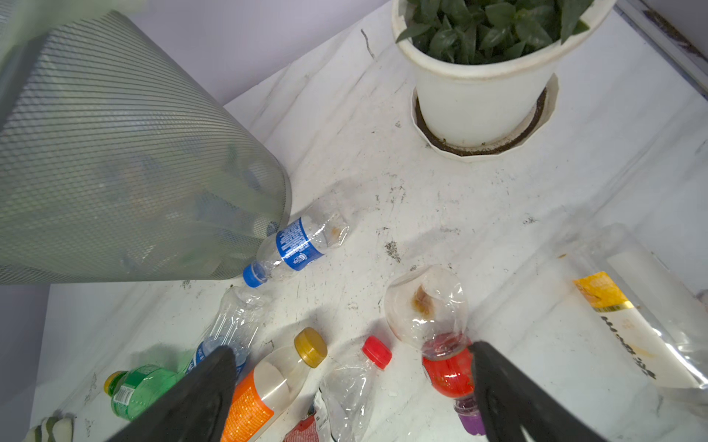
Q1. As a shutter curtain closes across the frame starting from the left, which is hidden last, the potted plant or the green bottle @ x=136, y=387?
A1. The potted plant.

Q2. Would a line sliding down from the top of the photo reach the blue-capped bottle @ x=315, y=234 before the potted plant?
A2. No.

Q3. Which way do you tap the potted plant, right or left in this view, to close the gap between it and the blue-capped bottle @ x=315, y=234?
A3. Left.

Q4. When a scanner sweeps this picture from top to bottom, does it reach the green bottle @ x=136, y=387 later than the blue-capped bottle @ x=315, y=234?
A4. Yes.

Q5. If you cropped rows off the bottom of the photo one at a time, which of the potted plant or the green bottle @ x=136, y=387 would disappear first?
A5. The green bottle.

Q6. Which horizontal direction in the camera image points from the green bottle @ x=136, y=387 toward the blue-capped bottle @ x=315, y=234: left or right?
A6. Right.

